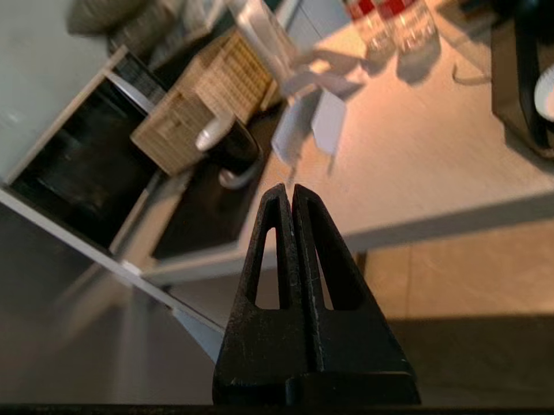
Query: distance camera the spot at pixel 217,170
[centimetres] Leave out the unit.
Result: 80.2
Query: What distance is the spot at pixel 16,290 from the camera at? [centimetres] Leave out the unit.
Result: 56.7
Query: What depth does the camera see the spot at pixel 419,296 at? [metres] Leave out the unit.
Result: 1.325
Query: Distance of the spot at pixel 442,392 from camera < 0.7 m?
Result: Nope
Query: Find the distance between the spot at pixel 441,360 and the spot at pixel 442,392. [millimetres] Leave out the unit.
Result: 92
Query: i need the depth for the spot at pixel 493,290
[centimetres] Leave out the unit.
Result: 119.3
